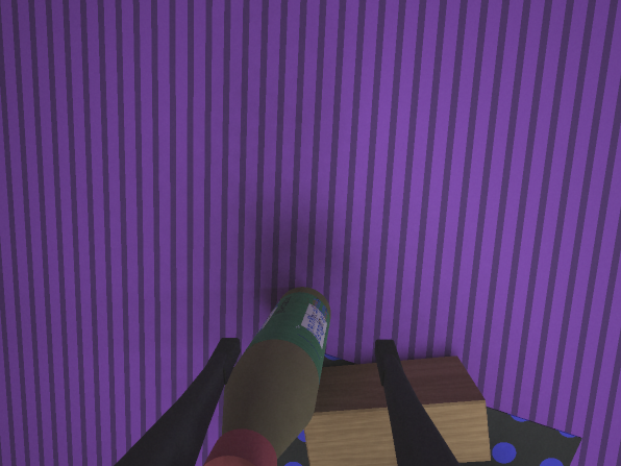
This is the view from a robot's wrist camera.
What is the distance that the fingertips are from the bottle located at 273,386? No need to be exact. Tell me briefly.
I'd put it at 3 cm.
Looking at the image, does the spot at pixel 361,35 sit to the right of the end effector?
Yes
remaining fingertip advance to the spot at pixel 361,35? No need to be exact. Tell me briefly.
16 cm ahead.
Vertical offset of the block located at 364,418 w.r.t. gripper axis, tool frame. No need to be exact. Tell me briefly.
11 cm down relative to the gripper axis.
